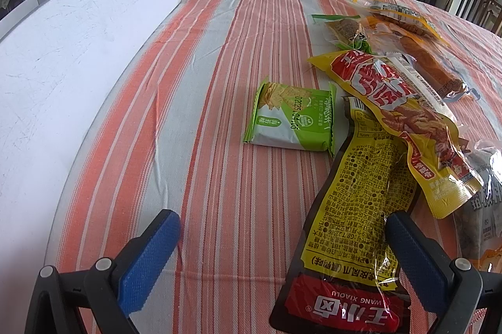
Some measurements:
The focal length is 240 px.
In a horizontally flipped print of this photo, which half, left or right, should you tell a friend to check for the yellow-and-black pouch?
left
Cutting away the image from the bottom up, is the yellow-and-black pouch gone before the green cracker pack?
yes
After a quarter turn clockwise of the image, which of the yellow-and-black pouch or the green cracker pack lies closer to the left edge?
the yellow-and-black pouch
